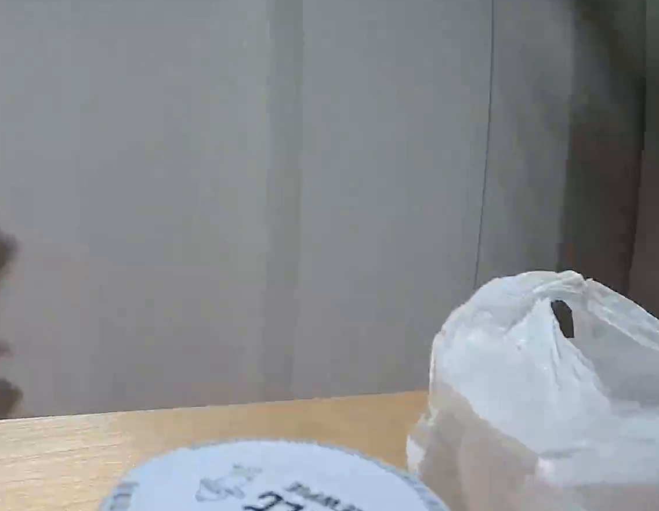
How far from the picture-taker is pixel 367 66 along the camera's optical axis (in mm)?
1402

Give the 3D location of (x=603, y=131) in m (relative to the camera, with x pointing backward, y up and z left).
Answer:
(-1.959, 0.405, -0.879)

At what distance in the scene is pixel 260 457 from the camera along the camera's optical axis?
3.54 inches

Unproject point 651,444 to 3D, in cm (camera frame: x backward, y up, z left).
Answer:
(-12.8, -4.0, -7.4)

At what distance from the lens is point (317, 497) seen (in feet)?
0.262

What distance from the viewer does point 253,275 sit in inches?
60.01

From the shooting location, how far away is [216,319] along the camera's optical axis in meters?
1.495

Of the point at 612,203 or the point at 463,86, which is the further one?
the point at 612,203

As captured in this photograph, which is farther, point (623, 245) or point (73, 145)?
point (623, 245)

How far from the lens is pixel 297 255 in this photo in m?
1.379

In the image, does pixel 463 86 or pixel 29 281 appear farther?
pixel 463 86

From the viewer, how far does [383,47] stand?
1413 millimetres

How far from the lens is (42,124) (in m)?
1.289

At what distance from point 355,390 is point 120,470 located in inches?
49.56

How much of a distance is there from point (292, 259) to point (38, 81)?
73.7 centimetres

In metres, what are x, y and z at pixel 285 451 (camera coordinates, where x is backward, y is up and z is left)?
(-0.092, -0.032, 0.006)

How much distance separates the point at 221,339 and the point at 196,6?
2.731 feet

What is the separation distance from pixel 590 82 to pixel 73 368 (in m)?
1.778

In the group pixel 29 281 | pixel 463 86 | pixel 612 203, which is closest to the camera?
pixel 29 281

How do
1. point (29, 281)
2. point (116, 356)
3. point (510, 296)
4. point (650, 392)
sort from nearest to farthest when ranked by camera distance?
point (510, 296), point (650, 392), point (29, 281), point (116, 356)

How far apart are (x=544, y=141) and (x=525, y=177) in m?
0.129

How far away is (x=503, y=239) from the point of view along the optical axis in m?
1.839

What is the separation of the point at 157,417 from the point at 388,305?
3.905 feet
